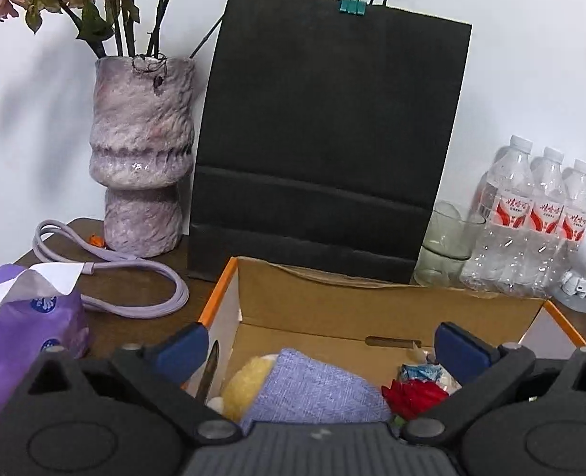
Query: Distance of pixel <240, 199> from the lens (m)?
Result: 0.374 metres
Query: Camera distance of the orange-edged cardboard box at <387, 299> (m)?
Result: 0.319 metres
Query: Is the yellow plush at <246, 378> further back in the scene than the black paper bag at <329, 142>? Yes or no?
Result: no
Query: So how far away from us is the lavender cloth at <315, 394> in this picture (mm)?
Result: 186 millimetres
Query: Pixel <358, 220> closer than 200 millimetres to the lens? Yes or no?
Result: no
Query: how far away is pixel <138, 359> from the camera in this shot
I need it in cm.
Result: 8.7 centimetres
